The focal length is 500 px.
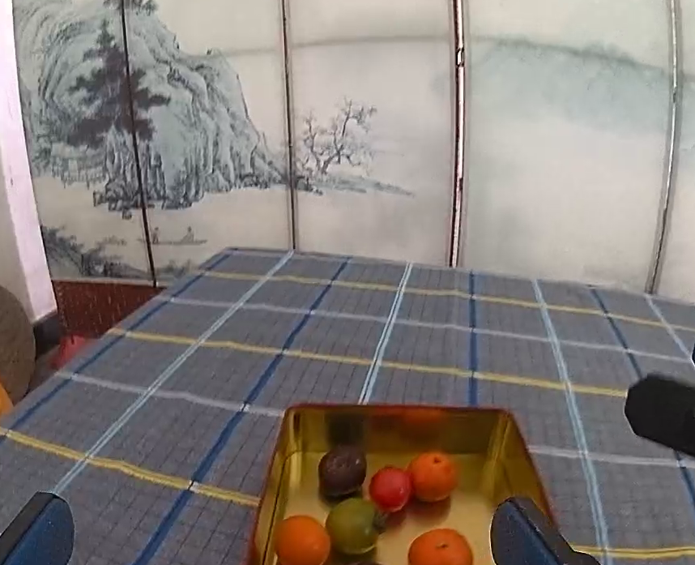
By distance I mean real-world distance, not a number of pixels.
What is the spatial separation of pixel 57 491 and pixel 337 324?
1.249ft

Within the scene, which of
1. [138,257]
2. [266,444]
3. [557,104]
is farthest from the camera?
[138,257]

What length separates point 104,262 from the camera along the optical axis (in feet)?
5.239

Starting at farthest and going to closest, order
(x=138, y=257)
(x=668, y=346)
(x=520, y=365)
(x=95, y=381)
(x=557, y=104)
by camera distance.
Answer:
(x=138, y=257), (x=557, y=104), (x=668, y=346), (x=520, y=365), (x=95, y=381)

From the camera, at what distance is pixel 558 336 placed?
0.596m

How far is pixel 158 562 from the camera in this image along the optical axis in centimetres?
27.1

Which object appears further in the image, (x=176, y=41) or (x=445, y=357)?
(x=176, y=41)

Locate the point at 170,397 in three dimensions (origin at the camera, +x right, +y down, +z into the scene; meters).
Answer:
(-0.172, 0.111, 0.455)

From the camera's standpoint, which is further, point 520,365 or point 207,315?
point 207,315

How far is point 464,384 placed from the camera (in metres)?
0.491

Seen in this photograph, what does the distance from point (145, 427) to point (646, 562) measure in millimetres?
433

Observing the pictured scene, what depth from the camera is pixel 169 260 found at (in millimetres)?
1541

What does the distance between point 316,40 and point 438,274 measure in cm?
75.6

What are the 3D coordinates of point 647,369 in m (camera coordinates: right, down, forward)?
(0.371, 0.091, 0.524)

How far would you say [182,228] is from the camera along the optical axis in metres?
1.491

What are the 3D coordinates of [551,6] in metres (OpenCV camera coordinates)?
(0.452, -0.602, 0.893)

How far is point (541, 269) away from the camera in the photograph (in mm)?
1105

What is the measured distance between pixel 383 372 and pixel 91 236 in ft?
4.685

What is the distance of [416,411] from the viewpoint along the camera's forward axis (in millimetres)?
368

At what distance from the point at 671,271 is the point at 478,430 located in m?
0.942

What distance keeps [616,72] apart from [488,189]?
16.34 inches

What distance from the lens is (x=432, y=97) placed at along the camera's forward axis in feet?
3.474

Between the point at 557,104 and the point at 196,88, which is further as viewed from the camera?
the point at 196,88
